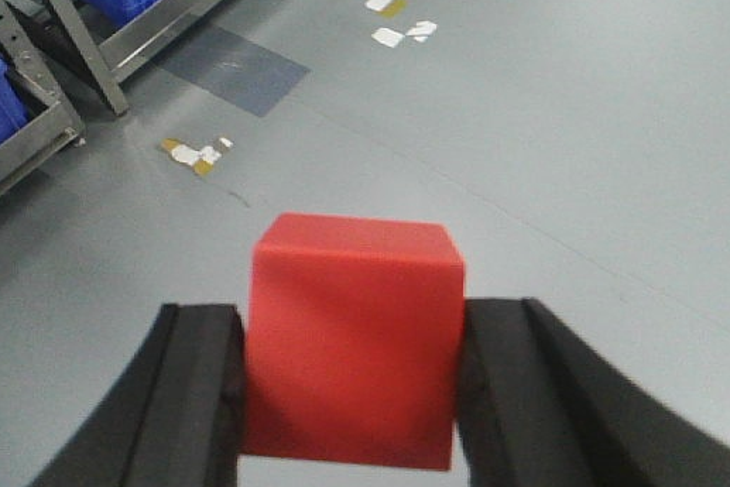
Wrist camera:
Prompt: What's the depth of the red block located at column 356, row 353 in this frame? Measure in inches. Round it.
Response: 4 in.

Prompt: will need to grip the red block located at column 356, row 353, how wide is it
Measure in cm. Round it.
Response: 3 cm.

